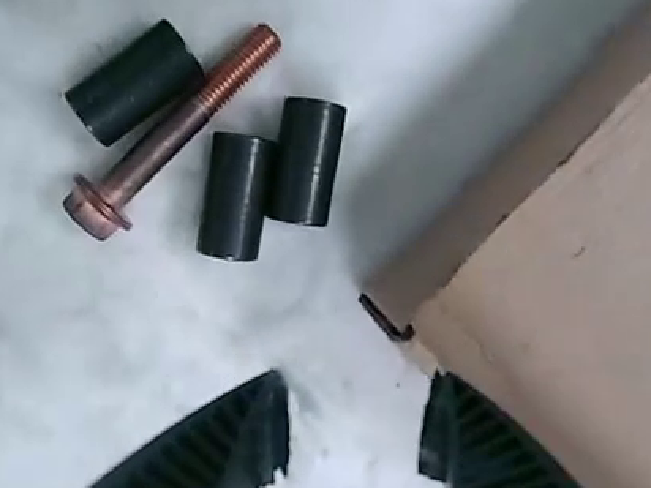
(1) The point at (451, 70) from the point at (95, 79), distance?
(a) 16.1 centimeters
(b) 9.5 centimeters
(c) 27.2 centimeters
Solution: (b) 9.5 centimeters
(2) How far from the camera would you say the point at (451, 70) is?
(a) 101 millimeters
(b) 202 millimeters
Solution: (b) 202 millimeters
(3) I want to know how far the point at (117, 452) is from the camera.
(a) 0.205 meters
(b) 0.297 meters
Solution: (a) 0.205 meters
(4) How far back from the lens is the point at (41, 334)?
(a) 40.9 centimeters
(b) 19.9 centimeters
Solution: (b) 19.9 centimeters
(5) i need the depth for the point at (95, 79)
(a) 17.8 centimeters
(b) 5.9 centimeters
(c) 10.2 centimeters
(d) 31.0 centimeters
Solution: (a) 17.8 centimeters
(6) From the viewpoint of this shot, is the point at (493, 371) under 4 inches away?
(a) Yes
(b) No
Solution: (b) No
